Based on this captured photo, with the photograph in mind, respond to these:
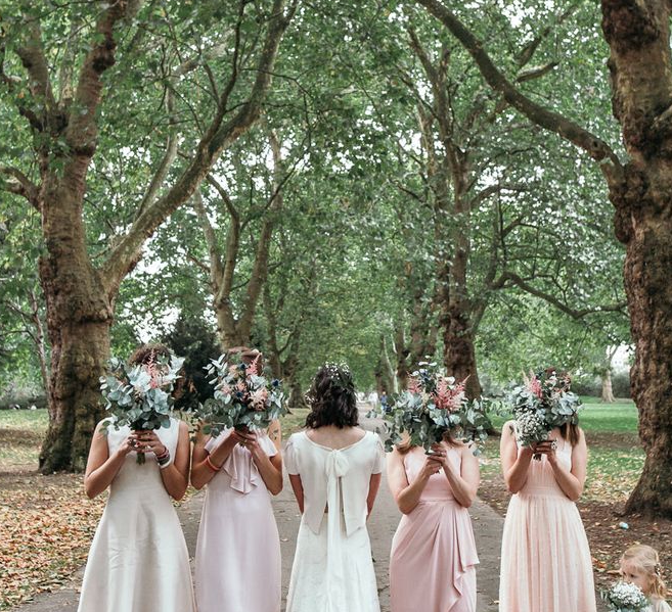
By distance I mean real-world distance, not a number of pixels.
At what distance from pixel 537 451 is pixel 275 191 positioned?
22381mm

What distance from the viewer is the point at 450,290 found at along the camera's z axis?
26.9 meters

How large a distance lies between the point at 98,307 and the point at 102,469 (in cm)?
1314

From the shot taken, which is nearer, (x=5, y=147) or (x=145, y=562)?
(x=145, y=562)

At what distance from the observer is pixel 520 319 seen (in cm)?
2903

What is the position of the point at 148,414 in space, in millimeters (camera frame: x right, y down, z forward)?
(-1034, 599, 5153)

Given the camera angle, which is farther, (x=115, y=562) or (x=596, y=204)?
(x=596, y=204)

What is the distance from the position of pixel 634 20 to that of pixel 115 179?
17033 millimetres

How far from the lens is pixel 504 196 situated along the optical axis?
26.8m

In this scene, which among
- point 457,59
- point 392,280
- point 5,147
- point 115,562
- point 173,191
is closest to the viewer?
point 115,562

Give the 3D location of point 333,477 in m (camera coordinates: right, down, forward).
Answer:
(-0.01, 0.97, 5.27)

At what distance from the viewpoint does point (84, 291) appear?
1783 centimetres

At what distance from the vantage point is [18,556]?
10.6m

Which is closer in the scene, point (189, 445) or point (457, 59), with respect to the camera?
point (189, 445)

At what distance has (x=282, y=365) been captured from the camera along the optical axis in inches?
1903

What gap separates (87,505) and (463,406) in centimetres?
1056

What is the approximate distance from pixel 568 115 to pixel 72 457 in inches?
563

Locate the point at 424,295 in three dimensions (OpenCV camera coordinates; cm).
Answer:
(283, -33, 2951)

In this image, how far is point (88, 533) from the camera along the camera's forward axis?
40.0ft

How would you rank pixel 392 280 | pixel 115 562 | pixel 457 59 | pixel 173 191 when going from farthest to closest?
1. pixel 392 280
2. pixel 457 59
3. pixel 173 191
4. pixel 115 562

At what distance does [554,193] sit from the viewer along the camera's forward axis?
2113cm

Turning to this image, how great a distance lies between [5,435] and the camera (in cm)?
3739

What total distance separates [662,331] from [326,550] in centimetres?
765
